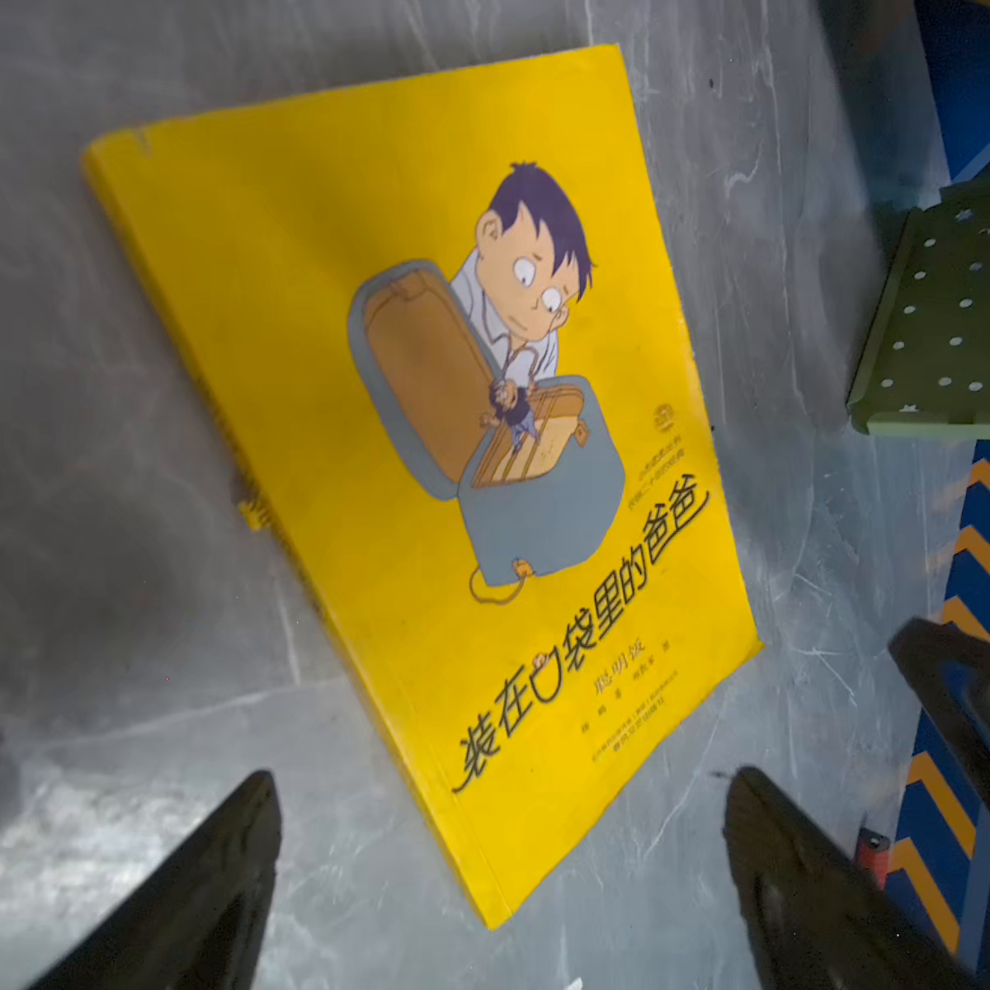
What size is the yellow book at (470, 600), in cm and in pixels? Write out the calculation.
True span: about 21.3 cm
Opposite edges: (347, 88), (538, 883)
Span in the image = sqrt((538 - 347)^2 + (883 - 88)^2) = 818 px
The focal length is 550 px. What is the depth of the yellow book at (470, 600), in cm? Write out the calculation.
Distance = focal length * true span / span in the image = 550 * 21.3 / 818 = 14.3 cm
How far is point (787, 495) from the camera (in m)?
0.310
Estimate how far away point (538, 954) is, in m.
0.204
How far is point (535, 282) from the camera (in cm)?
15.7
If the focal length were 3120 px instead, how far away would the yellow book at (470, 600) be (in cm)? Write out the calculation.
Distance = focal length * true span / span in the image = 3120 * 21.3 / 818 = 81.2 cm
